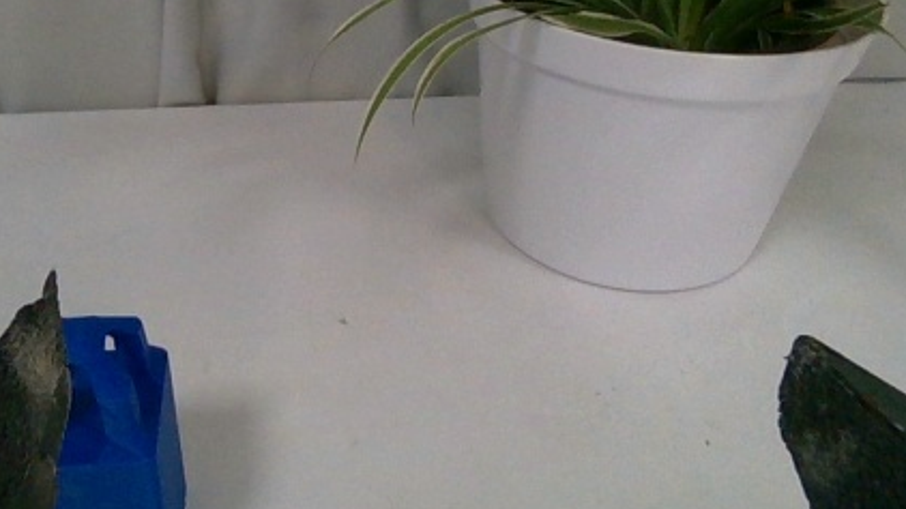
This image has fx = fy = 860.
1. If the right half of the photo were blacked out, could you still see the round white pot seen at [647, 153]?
no
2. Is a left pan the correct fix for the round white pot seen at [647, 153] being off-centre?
no
